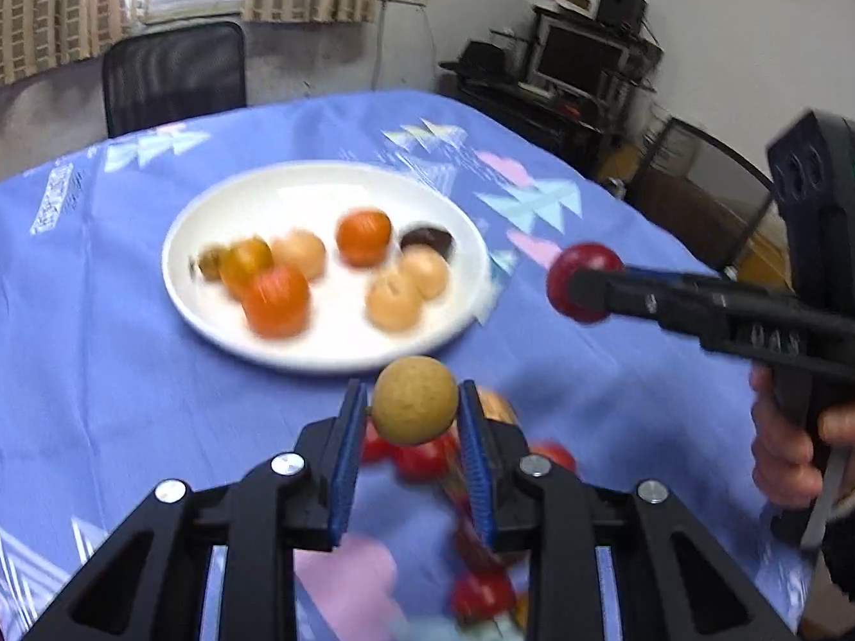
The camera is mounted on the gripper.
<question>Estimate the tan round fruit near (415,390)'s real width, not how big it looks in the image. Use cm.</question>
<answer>2.5cm.</answer>
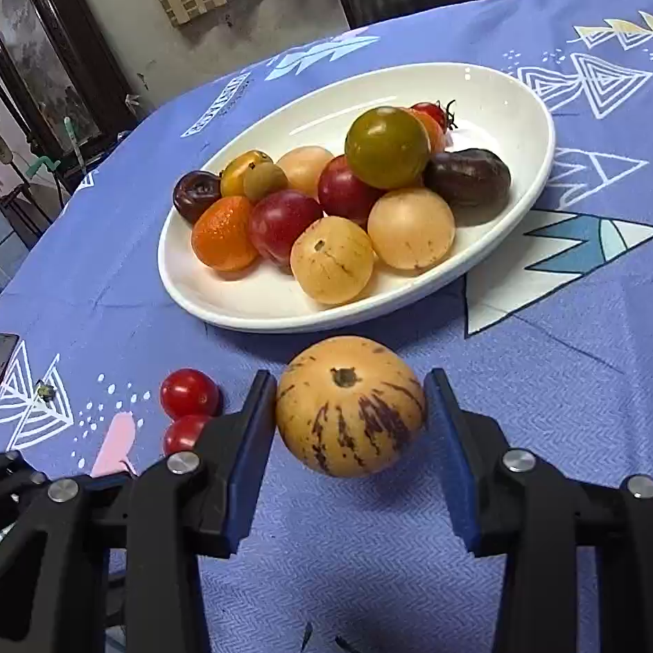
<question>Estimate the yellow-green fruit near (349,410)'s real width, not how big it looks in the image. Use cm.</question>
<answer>4.0cm.</answer>
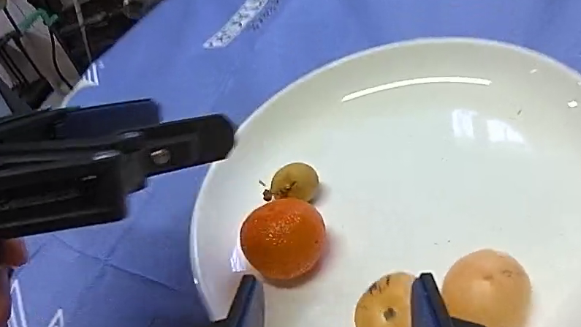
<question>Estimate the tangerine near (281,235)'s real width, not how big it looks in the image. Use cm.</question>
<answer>4.5cm.</answer>
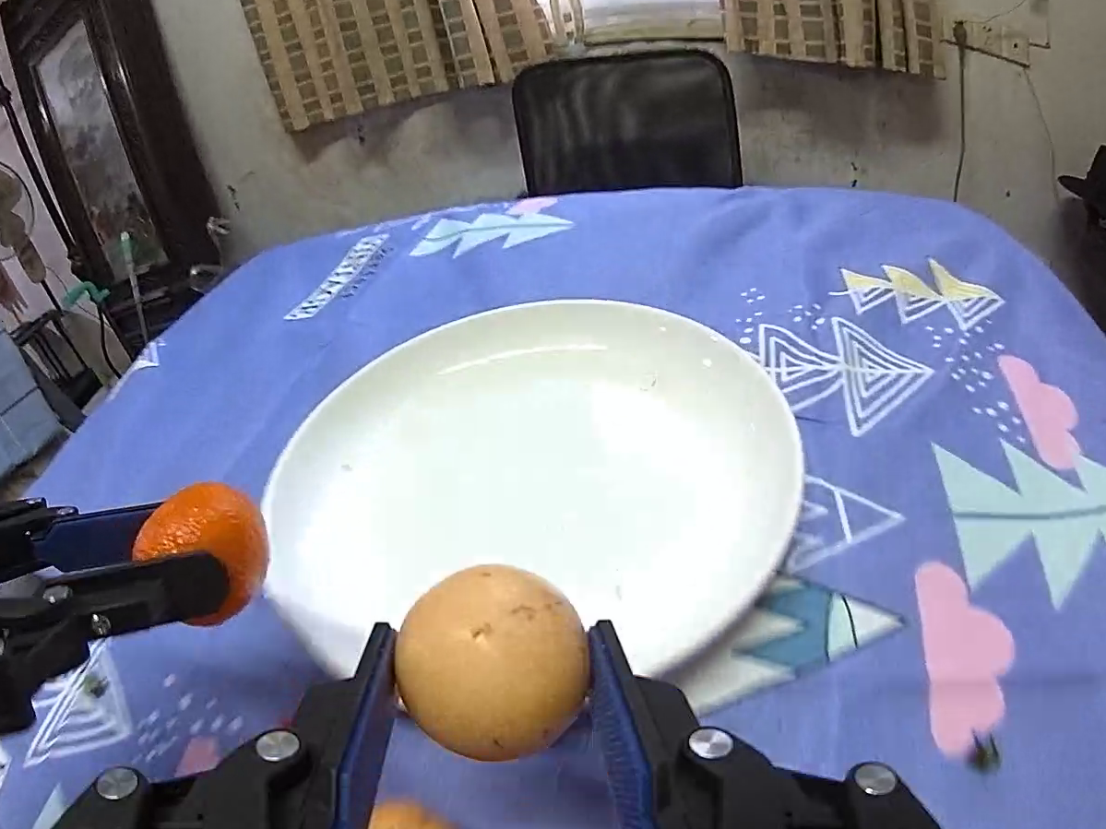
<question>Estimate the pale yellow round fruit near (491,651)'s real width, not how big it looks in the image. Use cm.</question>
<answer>3.9cm.</answer>
